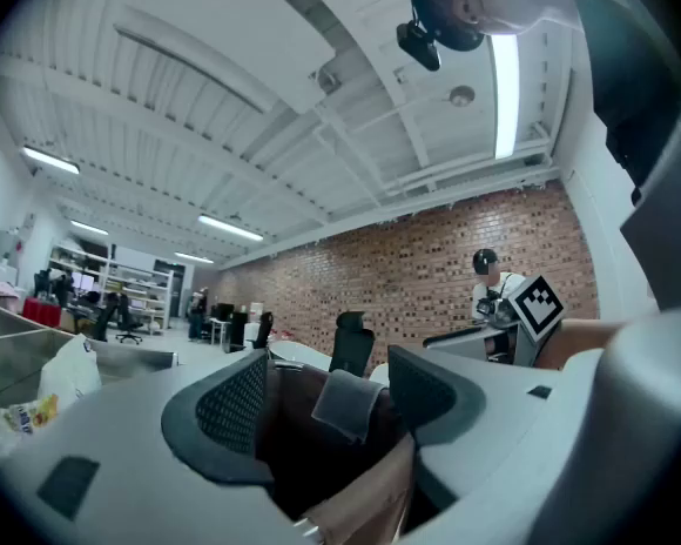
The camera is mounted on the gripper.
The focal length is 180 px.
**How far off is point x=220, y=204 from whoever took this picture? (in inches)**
It's roughly 103.1 in from the lens.

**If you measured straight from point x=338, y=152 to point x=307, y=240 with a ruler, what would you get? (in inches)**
Somewhere around 79.8 in.

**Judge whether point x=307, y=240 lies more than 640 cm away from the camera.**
no

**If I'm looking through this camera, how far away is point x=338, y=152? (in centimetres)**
Roughly 172.1 cm.

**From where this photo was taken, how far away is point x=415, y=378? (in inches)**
Estimated at 2.8 in.

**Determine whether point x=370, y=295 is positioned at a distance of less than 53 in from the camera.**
no

